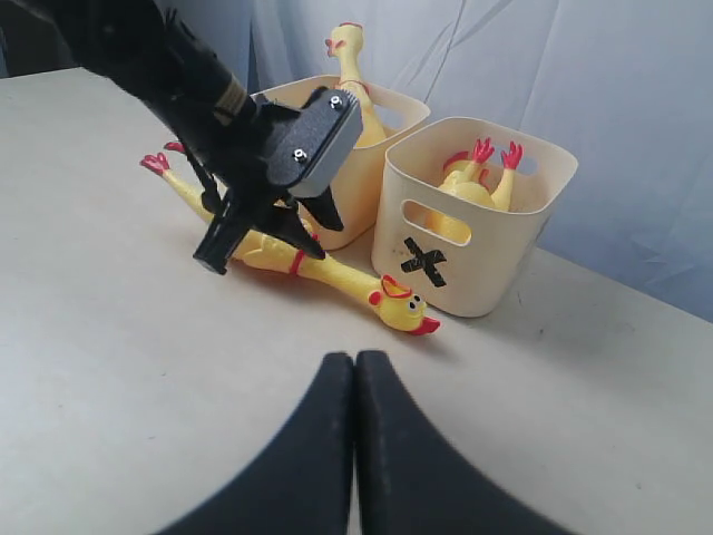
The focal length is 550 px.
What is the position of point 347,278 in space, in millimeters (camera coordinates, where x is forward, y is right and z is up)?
(567, -8, -35)

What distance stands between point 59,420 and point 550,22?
75.8cm

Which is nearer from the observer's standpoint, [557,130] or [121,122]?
[557,130]

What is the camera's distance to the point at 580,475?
453 mm

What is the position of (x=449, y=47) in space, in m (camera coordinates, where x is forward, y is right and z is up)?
(0.885, 0.152, 0.315)

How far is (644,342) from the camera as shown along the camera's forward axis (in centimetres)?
61.7

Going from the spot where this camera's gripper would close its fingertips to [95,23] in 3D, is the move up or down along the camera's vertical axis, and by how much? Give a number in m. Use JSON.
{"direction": "up", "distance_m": 0.143}

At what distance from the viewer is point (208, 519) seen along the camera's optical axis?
6.1 cm

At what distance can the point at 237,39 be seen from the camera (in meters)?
1.299

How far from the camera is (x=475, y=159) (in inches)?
28.49

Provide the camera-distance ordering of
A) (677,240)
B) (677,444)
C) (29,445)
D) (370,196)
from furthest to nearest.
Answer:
(677,240) > (370,196) > (677,444) > (29,445)

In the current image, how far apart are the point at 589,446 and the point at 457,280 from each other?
0.627 feet

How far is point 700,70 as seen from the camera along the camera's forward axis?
690mm

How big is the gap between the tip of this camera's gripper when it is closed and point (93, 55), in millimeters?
251

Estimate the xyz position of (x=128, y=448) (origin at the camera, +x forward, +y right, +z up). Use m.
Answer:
(0.410, -0.167, -0.151)

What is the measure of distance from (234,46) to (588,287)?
3.276ft

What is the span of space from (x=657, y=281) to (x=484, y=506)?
865 mm

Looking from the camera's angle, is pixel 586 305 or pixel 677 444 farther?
pixel 586 305

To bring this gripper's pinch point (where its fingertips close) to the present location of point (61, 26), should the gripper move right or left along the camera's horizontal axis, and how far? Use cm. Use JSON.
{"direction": "left", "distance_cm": 14.8}

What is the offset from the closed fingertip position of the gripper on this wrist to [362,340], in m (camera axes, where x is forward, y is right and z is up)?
(0.426, 0.009, -0.064)

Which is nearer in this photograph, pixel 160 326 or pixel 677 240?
pixel 160 326

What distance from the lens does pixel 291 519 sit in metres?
0.061

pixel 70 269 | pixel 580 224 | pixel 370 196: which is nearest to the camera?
pixel 70 269

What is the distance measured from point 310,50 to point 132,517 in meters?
0.899

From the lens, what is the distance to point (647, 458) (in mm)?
479

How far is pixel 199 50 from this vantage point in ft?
1.038

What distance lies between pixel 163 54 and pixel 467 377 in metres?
0.386
